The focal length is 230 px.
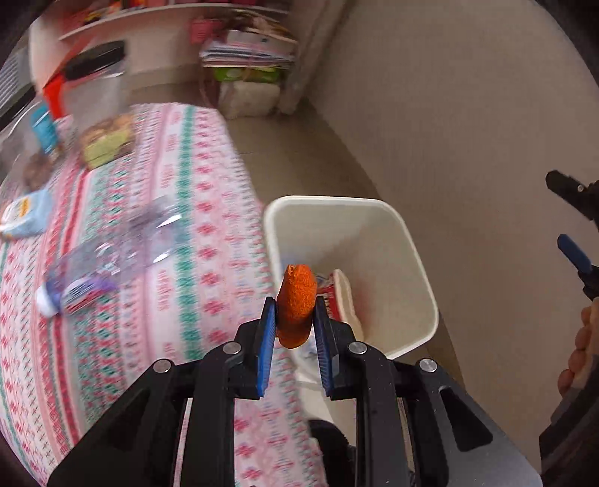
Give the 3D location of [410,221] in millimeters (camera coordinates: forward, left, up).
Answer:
(562, -312, 71)

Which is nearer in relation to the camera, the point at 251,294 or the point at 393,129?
the point at 251,294

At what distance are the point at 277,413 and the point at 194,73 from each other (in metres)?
1.294

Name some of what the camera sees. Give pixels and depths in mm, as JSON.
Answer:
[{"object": "patterned tablecloth", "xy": [210, 210], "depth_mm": 256}, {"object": "orange peel", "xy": [297, 305], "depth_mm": 106}, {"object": "white trash bin", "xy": [409, 245], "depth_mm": 323}, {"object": "empty plastic bottle", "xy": [112, 255], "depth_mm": 192}]

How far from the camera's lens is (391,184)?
23.46 inches

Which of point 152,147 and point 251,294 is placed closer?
point 251,294

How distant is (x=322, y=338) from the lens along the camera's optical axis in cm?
8.6

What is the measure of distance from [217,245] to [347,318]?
25.8 cm

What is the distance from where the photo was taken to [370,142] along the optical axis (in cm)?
63.1

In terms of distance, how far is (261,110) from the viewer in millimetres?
776

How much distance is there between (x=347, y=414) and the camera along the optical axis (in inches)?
16.42

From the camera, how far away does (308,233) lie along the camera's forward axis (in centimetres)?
37.6

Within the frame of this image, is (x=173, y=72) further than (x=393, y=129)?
Yes

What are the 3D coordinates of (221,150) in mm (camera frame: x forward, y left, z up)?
(320, 113, 150)

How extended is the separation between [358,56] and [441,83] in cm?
33.5

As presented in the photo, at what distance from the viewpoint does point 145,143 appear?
0.268 metres

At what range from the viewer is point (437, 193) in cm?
47.4

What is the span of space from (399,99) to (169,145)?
579 millimetres
